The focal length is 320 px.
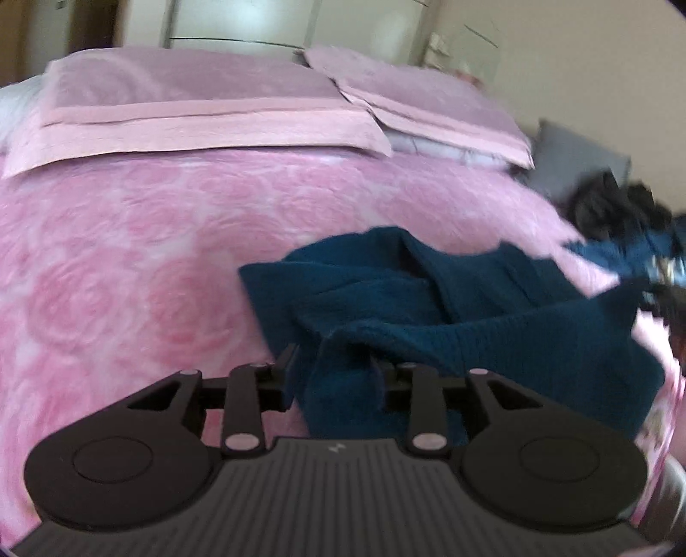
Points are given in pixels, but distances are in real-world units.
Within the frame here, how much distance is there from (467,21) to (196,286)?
2222mm

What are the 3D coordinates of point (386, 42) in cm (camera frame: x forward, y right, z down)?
(165.0, 32.4, -153.8)

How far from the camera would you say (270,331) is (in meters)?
0.22

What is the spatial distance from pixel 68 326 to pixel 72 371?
0.151 ft

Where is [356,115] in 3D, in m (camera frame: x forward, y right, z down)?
(0.573, 0.040, -0.322)

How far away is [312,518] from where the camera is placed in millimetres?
41

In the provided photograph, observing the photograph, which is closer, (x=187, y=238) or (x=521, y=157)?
(x=187, y=238)

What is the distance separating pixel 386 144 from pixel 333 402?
59.3 centimetres

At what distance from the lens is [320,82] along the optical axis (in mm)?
571

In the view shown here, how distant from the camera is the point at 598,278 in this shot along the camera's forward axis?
507 mm

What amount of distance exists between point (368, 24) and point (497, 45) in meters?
0.80

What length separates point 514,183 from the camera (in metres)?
0.91

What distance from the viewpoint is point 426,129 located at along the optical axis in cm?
71.2

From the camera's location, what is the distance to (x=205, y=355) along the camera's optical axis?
0.20m

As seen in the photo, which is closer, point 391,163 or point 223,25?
point 391,163

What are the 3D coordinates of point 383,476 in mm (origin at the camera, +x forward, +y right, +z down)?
(51, 9, 36)

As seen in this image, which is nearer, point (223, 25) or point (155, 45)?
point (155, 45)

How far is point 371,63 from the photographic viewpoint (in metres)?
0.71

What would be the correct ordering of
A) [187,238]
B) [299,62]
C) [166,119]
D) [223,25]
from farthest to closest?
[223,25] → [299,62] → [166,119] → [187,238]

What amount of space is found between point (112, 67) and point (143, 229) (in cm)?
38.7

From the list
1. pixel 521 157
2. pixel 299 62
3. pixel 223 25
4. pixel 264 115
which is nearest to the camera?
pixel 264 115

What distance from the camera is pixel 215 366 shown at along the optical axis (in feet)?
0.65

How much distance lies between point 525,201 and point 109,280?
3.032 ft
